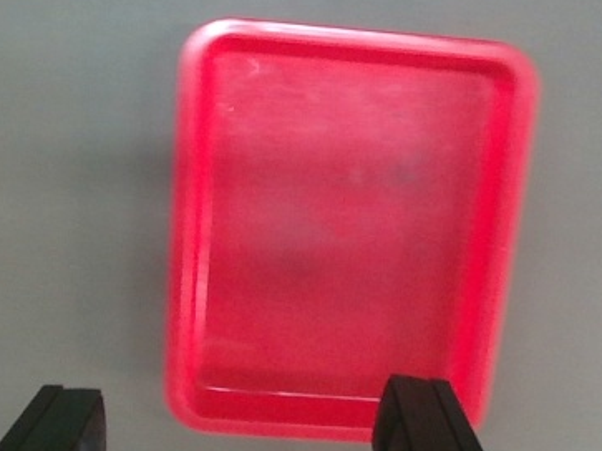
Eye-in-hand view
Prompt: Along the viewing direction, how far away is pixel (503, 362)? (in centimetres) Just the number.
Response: 56.4

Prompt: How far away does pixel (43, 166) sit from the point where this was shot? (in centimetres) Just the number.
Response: 50.5

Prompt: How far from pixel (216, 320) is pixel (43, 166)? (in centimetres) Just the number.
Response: 18.8

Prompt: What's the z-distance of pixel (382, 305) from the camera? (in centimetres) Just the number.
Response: 54.4

